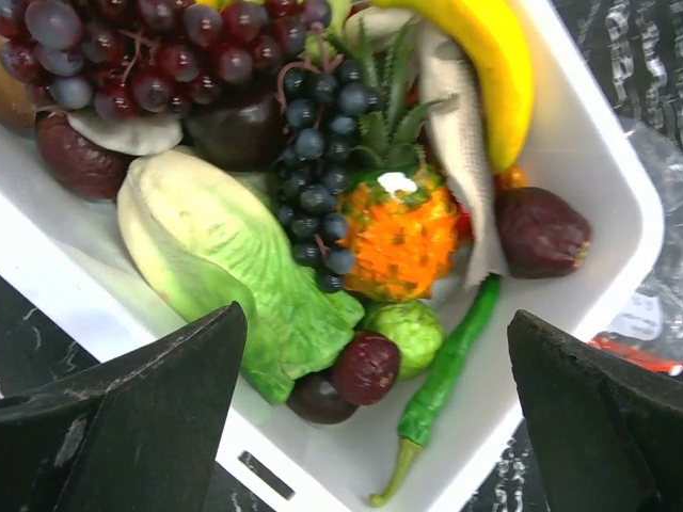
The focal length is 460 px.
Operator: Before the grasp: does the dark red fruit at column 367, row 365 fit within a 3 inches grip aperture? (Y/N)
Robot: Y
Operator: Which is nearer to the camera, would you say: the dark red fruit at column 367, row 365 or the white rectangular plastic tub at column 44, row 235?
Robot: the white rectangular plastic tub
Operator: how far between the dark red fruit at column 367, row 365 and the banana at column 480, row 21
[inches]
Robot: 8.8 inches
